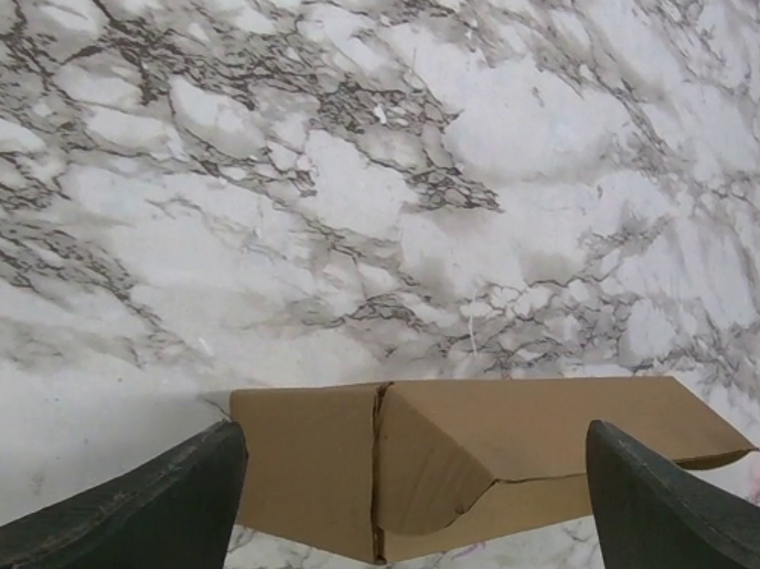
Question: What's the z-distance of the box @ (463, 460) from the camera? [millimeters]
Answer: 173 mm

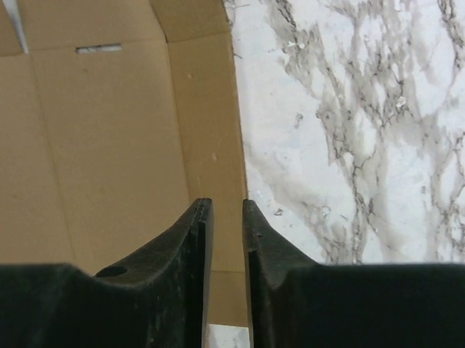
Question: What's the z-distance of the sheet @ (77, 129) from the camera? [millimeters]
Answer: 238 mm

